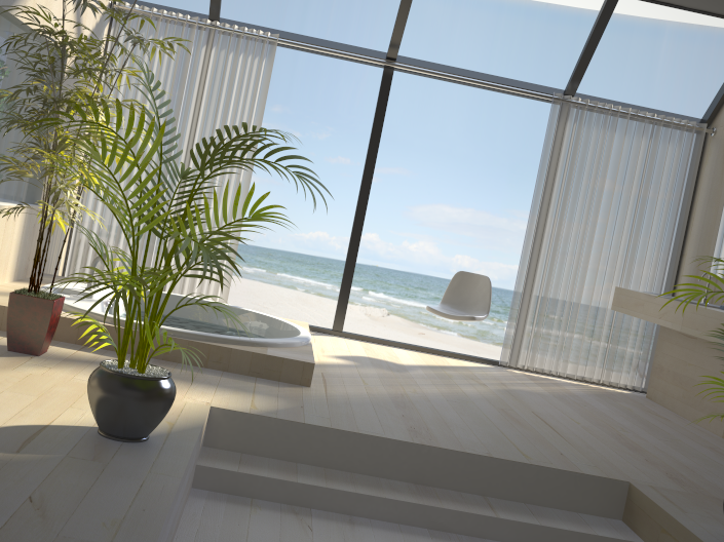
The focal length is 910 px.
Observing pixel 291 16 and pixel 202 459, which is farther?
pixel 291 16

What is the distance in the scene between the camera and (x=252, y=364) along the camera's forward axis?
463 centimetres

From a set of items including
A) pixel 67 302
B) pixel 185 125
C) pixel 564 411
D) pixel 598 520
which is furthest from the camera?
pixel 185 125

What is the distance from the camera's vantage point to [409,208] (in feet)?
56.1

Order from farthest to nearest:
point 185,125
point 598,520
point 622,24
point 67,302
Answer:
point 622,24, point 185,125, point 67,302, point 598,520

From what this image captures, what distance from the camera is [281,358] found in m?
4.64

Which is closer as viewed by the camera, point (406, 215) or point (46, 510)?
point (46, 510)

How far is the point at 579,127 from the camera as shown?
6.79 meters

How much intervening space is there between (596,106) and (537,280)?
1.37 metres

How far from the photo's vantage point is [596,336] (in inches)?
273

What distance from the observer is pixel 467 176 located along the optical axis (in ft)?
55.9

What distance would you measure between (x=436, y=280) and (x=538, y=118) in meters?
3.56

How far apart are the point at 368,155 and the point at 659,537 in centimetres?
386

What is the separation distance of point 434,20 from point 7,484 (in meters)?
15.6

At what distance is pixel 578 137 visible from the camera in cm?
679

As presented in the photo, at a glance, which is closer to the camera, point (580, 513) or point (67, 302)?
point (580, 513)

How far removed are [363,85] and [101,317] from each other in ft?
42.4

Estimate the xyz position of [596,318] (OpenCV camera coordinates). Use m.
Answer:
(1.76, 0.36, 6.87)

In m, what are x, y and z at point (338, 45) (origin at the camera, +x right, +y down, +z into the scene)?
(-0.18, -1.68, 6.72)

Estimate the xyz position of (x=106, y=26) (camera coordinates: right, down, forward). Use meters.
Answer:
(-1.84, -1.76, 6.46)

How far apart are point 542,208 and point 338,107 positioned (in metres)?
10.6

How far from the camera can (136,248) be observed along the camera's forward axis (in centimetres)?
305

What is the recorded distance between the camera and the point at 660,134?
268 inches
